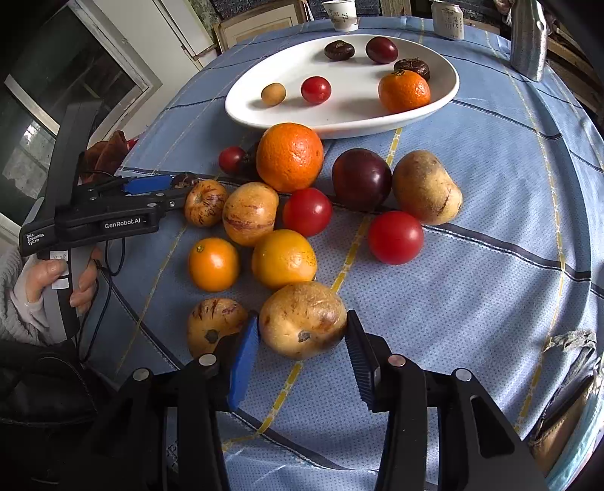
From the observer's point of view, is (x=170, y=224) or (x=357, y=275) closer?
(x=357, y=275)

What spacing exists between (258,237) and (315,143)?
0.223ft

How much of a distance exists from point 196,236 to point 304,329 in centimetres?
14.1

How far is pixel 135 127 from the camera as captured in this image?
86.2 centimetres

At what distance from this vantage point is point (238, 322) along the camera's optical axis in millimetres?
123

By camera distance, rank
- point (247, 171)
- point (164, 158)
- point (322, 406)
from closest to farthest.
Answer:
point (322, 406), point (247, 171), point (164, 158)

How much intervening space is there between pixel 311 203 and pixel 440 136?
0.448 ft

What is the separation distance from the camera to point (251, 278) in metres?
0.16

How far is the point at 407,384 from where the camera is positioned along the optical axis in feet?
0.20

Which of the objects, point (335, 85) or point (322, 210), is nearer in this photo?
point (322, 210)

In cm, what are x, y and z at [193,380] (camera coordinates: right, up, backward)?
(-3.6, -4.0, -6.3)

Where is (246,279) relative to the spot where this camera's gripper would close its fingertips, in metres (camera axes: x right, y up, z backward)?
(-0.041, 0.021, -0.029)

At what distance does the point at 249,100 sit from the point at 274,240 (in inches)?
8.45

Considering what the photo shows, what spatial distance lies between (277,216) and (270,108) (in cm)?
15.1

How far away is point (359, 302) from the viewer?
0.13 meters

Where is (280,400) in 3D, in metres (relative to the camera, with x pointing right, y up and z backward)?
(-0.014, -0.087, -0.123)

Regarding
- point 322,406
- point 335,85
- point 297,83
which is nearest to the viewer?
point 322,406

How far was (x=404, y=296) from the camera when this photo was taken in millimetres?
125

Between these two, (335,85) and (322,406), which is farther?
(335,85)

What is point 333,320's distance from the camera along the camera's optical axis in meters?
0.11

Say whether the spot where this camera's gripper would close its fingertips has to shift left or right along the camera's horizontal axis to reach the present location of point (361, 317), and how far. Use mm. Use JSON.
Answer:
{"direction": "right", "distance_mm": 32}

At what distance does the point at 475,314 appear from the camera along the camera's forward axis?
4.16 inches

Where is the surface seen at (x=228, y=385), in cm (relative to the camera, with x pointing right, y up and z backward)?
(-2.5, -4.2, -6.6)

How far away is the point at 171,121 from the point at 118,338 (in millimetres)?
383

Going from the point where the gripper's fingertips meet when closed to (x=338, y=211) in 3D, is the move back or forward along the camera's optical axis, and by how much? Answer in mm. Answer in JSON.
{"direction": "forward", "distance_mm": 28}

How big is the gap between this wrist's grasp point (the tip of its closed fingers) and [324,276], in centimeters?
3.2

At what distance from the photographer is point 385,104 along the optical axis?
153 mm
